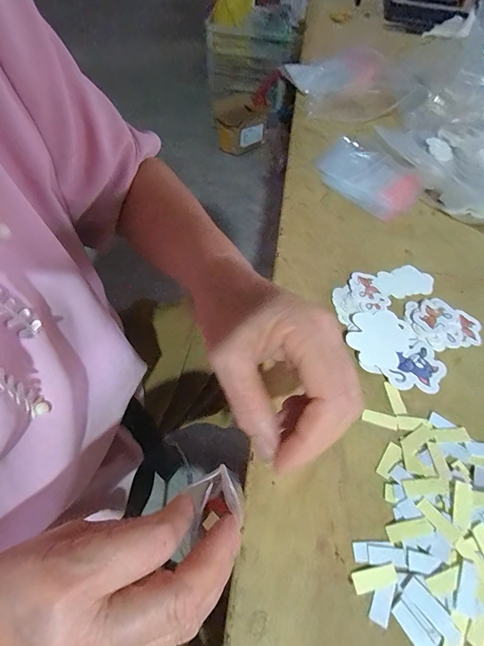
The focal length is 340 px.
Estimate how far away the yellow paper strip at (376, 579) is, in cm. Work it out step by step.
Edge pixels: (353, 585), (396, 571)
True size ≈ 2.9 cm
Size in pixels = √((396 - 353)² + (585 - 571)²) = 45 px
Depth = focal length · true size / size in pixels = 340 · 2.9 / 45 = 21.9 cm
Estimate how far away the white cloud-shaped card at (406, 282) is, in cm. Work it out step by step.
Edge pixels: (375, 286), (433, 278)
True size ≈ 6.1 cm
Size in pixels = √((433 - 375)² + (286 - 278)²) = 59 px
Depth = focal length · true size / size in pixels = 340 · 6.1 / 59 = 35.2 cm
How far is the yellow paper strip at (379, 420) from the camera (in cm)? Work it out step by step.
Edge pixels: (362, 414), (397, 425)
True size ≈ 3.0 cm
Size in pixels = √((397 - 362)² + (425 - 414)²) = 37 px
Depth = focal length · true size / size in pixels = 340 · 3.0 / 37 = 27.6 cm
